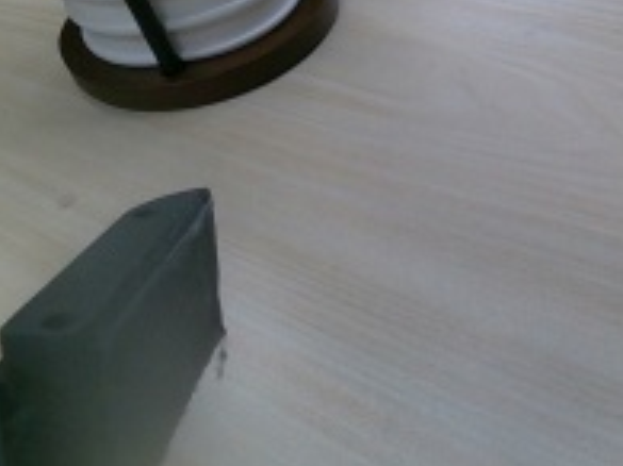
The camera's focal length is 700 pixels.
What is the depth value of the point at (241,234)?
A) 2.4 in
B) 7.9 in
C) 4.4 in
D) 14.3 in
B

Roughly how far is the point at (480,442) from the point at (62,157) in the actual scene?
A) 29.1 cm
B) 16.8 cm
B

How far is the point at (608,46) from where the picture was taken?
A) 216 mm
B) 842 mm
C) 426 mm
A

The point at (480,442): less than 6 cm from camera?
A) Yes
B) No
B

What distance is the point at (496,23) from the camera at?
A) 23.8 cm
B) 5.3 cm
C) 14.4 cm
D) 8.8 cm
A

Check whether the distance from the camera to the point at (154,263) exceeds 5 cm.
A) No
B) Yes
B

